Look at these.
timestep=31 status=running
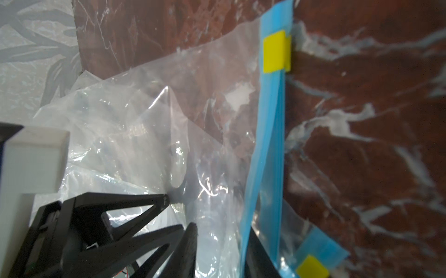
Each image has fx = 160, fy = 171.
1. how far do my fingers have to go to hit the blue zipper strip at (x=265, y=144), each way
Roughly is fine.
Right by 26 millimeters, up by 47 millimeters, forward by 15 millimeters.
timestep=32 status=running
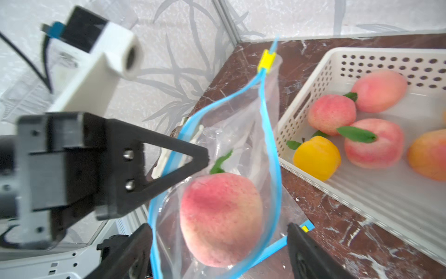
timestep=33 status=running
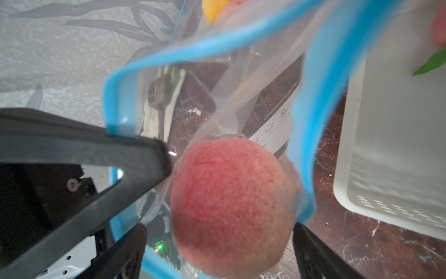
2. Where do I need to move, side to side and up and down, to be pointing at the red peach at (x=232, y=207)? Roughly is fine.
Right by 7 millimeters, up by 23 millimeters.
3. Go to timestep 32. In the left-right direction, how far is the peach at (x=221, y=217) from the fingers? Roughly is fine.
Right by 2 millimeters.
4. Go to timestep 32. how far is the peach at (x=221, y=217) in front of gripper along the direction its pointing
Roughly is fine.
Roughly 21 millimeters.
